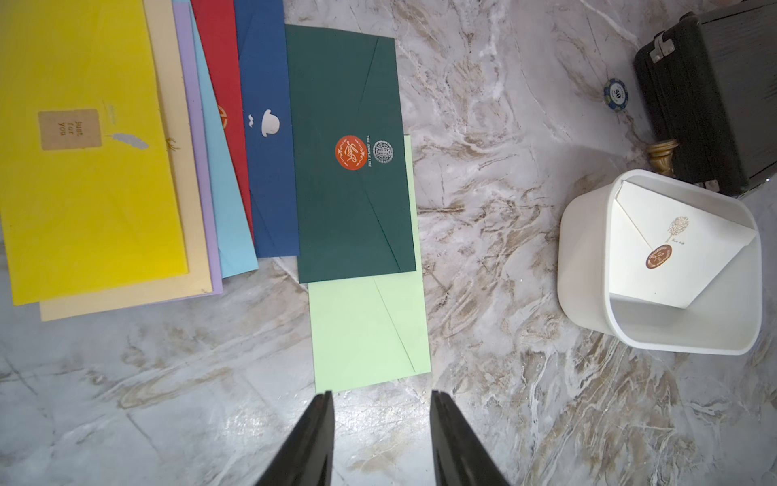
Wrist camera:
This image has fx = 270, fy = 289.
The light green envelope at (369, 332) has a depth from the camera of 25 centimeters.
The dark green envelope at (349, 168) is roughly 10 centimeters across.
From where the picture was taken, the dark green envelope at (349, 168) is about 25 centimeters away.
